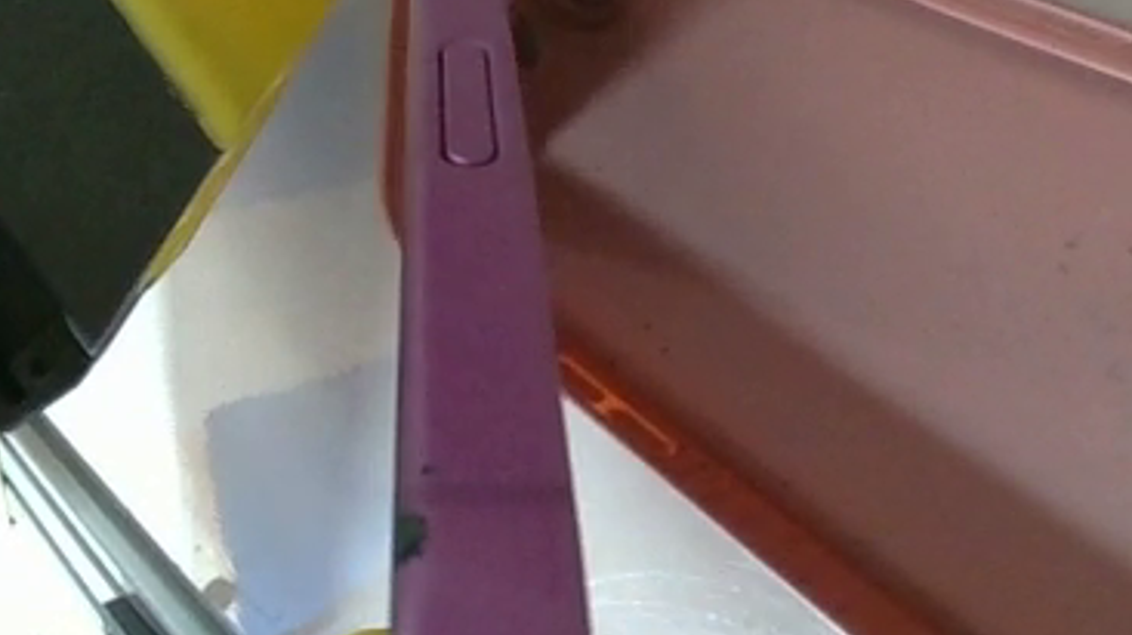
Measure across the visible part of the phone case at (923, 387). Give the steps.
True size ≈ 7.1 cm
Edges: (841, 625), (1057, 8)
Size in the image = √((1057 - 841)² + (625 - 8)²) = 654 px
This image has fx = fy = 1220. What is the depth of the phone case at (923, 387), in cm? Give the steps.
Distance from the camera = focal length · true size / size in the image = 1220 · 7.1 / 654 = 13.2 cm
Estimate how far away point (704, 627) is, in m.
0.178
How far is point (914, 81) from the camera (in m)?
0.125
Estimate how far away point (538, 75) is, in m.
0.179
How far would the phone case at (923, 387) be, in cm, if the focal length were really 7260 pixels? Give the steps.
Distance from the camera = focal length · true size / size in the image = 7260 · 7.1 / 654 = 78.8 cm
